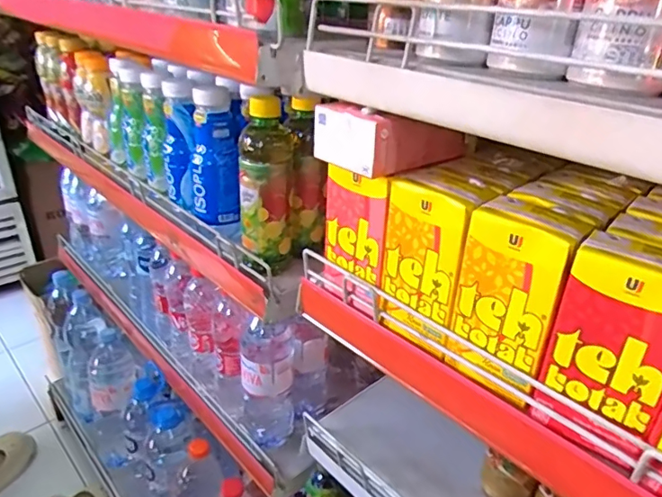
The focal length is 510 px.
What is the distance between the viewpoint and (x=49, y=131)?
1069mm

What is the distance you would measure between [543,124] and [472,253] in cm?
9.6

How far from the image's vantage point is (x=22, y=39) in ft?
6.996

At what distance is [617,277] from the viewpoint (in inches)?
10.42

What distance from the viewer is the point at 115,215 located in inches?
43.16

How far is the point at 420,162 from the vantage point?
380mm

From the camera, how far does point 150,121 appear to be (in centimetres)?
70.2

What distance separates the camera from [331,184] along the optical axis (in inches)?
16.18

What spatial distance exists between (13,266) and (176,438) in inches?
60.98

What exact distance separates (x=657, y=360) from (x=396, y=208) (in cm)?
18.6

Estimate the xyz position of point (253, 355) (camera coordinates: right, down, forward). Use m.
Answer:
(-0.106, 0.145, 0.695)

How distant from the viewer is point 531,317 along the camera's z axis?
0.310 m

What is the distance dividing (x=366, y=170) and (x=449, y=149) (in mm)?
88

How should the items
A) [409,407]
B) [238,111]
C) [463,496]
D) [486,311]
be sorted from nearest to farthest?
[486,311], [463,496], [409,407], [238,111]

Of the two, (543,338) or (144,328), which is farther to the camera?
(144,328)

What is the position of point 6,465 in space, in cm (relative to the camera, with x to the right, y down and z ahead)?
(-79.8, 53.3, 128.1)

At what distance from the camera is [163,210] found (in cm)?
71.5

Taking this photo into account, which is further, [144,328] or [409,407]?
[144,328]

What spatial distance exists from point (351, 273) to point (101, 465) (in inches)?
41.90

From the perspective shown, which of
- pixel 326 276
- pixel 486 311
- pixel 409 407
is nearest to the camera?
pixel 486 311

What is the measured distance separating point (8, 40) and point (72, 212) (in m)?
1.680

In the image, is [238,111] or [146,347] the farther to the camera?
[146,347]

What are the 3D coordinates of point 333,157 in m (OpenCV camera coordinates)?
(0.002, -0.068, 0.380)
